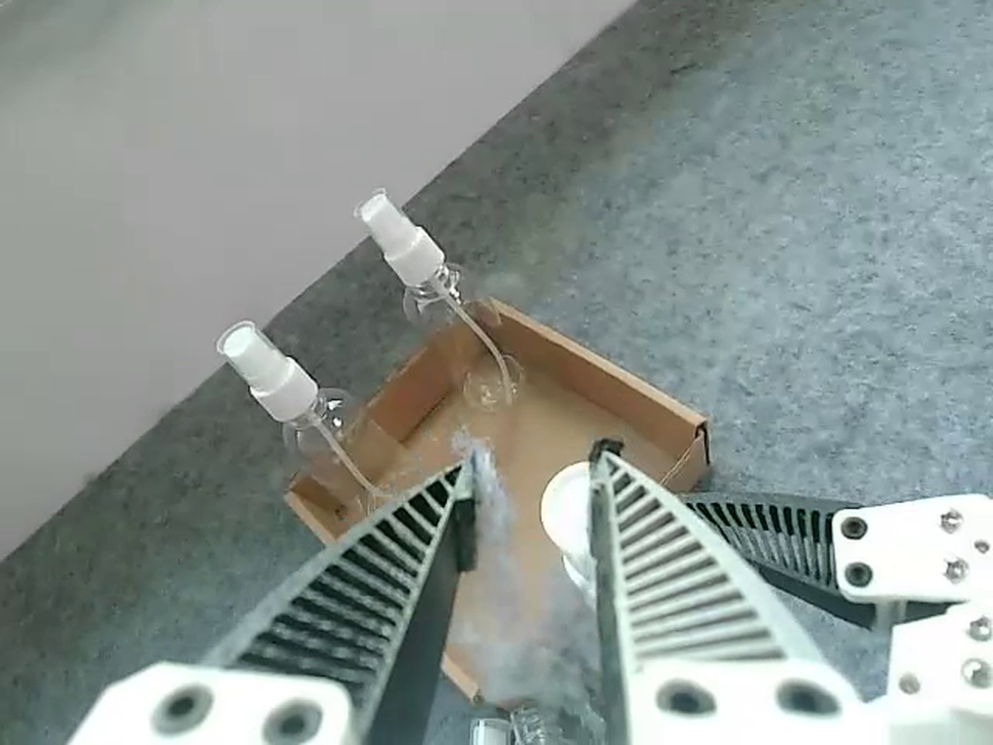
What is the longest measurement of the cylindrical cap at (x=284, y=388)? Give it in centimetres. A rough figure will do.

4cm

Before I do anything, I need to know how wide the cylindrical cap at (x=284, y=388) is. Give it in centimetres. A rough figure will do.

2cm

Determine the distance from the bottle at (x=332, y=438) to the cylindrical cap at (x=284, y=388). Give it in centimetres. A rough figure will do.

4cm

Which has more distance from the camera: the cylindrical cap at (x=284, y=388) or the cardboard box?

the cardboard box

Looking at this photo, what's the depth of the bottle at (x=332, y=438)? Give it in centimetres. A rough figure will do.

32cm

